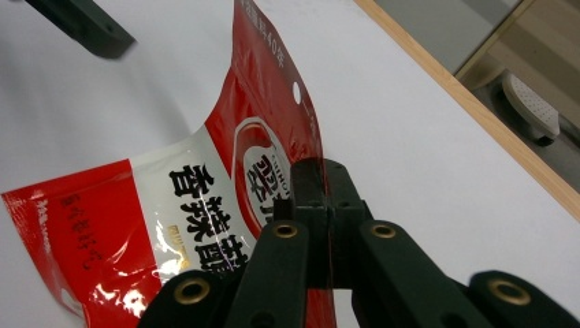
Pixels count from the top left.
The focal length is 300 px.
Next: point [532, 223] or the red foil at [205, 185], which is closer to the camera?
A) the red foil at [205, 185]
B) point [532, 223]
A
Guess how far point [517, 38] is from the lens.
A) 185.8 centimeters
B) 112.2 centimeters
B
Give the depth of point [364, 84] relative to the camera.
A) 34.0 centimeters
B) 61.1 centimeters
A
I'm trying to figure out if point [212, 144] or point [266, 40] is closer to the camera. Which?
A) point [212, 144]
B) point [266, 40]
B
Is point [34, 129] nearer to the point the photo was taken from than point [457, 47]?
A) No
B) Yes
B
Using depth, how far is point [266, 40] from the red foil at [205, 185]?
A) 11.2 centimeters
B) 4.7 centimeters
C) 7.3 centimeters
A
